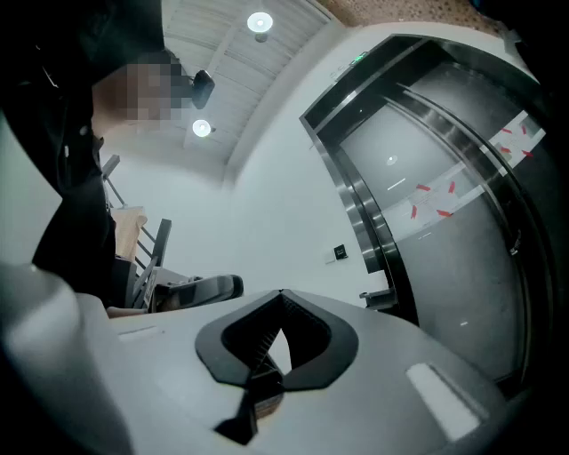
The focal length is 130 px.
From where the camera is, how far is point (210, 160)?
4157 mm

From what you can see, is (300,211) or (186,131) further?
(186,131)

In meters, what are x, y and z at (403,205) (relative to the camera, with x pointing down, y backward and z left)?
(-0.138, -0.747, -0.823)

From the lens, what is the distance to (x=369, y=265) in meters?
0.680

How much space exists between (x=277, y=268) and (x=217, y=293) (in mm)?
1354

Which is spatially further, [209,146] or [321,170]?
[209,146]

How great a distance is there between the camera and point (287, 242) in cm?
139.4

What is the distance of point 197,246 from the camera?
292.1 cm

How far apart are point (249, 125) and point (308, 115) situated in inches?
104.41

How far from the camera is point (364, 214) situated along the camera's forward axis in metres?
0.894

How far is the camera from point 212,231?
10.775 feet

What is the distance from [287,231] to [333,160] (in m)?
0.838

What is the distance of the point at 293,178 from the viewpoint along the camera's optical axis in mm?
1575

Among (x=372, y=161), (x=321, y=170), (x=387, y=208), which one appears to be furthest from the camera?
(x=321, y=170)

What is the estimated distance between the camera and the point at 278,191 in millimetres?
1785

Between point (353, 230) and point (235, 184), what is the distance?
402.9 cm

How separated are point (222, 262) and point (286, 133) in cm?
312.3

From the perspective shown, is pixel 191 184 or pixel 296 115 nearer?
pixel 296 115

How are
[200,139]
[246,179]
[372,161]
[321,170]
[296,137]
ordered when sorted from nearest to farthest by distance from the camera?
[372,161]
[321,170]
[296,137]
[246,179]
[200,139]

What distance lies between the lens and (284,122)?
89.58 inches

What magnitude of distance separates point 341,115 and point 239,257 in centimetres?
261.4

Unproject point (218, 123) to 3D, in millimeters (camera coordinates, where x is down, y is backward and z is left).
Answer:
(-3156, -3322, 2051)

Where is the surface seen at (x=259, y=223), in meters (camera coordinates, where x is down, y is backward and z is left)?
(-0.033, -2.015, 0.385)
